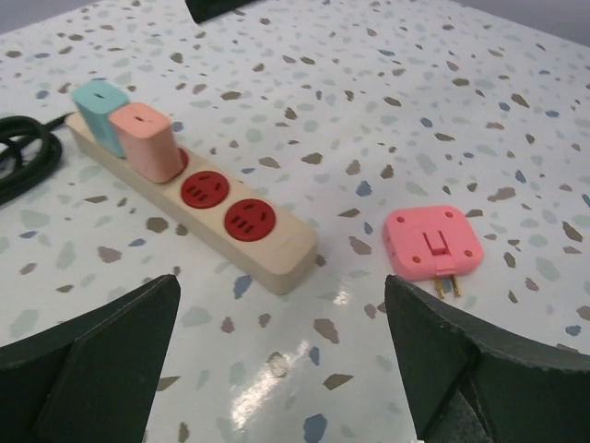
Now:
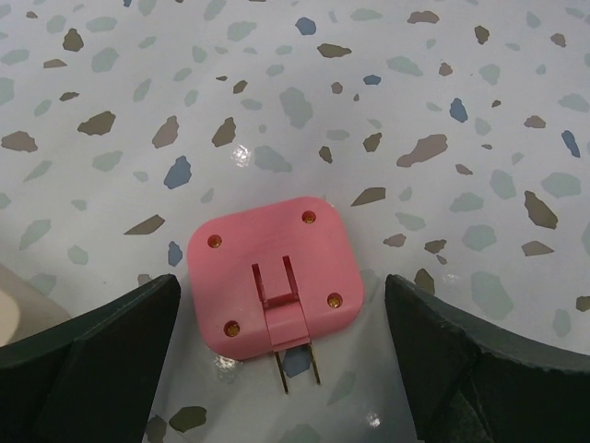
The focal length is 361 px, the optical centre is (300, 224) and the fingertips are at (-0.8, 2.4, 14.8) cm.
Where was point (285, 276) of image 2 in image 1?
[440, 239]
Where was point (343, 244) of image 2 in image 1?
[469, 228]
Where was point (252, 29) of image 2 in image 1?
[395, 121]
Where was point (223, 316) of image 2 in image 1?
[411, 253]
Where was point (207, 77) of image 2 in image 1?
[373, 142]
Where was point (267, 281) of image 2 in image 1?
[432, 241]
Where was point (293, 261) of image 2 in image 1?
[443, 233]
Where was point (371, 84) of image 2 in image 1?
[467, 157]
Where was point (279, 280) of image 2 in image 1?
[438, 241]
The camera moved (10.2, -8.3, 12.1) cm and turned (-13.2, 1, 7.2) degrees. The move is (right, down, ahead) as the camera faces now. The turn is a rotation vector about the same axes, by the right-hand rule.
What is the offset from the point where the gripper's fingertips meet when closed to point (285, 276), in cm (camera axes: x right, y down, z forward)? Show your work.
Match in image 1: (440, 239)
Lens distortion: small
With the camera's turn undone = (440, 239) rotated by (13.2, -1, -7.2) degrees = (431, 138)
Parallax in x = 431 − 285 = 146 px
Pixels from centre = 431 − 300 = 131 px
Depth = (focal length × move right − pixels from centre × move ahead) ÷ parallax = (361 × 10.2 − 131 × 12.1) ÷ 146 = (3682.2 − 1585.1) ÷ 146 = 2097.1 ÷ 146 = 14.4 cm
Right of the camera = (x − centre x) × depth ÷ focal length = (285 − 300) × 14.4 ÷ 361 = -0.6 cm
Down from the camera = (y − centre y) × depth ÷ focal length = (276 − 224) × 14.4 ÷ 361 = 2.1 cm
Offset = (right, down, depth) − fingertips = (-0.6, 2.1, 14.4) − (-0.8, 2.4, 14.8) = (0.2, -0.3, -0.4) cm
Would closing now pinch that exact spot? yes
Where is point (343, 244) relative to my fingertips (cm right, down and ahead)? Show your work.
Match in image 1: (469, 228)
Lens distortion: small
With the camera's turn undone = (469, 228) rotated by (13.2, -1, -7.2) degrees = (460, 122)
Parallax in y = 122 − 244 = -122 px
Pixels from centre = 122 − 224 = -102 px
Depth = (focal length × move down − pixels from centre × move ahead) ÷ parallax = (361 × (-8.3) − (-102) × 12.1) ÷ (-122) = (-2996.3 − (-1234.2)) ÷ (-122) = -1762.1 ÷ (-122) = 14.4 cm
Right of the camera = (x − centre x) × depth ÷ focal length = (343 − 300) × 14.4 ÷ 361 = 1.7 cm
Down from the camera = (y − centre y) × depth ÷ focal length = (244 − 224) × 14.4 ÷ 361 = 0.8 cm
Offset = (right, down, depth) − fingertips = (1.7, 0.8, 14.4) − (-0.8, 2.4, 14.8) = (2.5, -1.6, -0.4) cm
Would closing now pinch that exact spot? maybe
